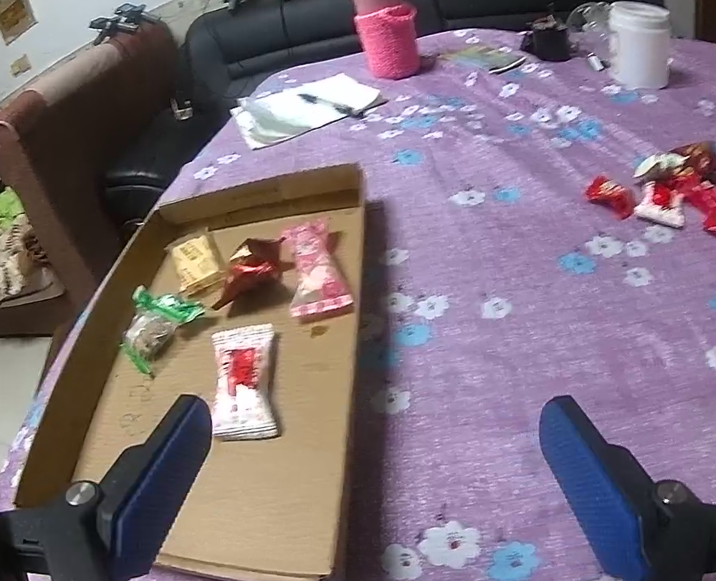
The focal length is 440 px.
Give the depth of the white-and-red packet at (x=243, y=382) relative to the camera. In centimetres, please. around 24.1 centimetres
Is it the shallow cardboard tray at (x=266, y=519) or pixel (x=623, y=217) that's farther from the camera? pixel (x=623, y=217)
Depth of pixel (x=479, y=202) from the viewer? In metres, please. around 0.340 metres
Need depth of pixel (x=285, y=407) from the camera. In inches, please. around 9.5 inches
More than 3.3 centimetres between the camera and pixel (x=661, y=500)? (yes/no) yes
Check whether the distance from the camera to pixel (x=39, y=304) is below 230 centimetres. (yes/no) yes
